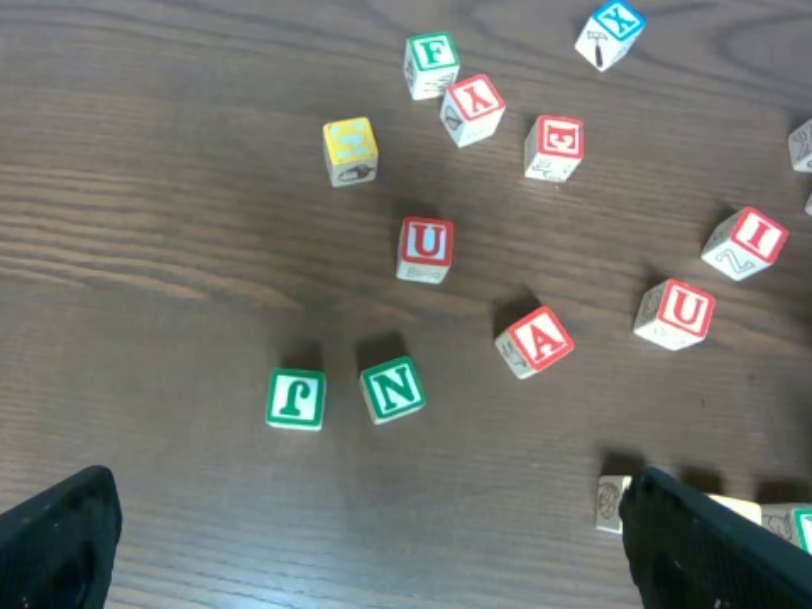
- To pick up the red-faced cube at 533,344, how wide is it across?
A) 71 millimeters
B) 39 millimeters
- B)
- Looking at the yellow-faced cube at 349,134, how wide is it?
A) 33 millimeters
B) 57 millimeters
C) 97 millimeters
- A)
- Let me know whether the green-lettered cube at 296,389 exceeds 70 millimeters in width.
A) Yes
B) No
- B)
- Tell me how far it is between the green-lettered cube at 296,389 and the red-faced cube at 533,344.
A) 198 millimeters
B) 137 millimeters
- B)
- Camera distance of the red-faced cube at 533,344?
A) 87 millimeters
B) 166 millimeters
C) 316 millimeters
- C)
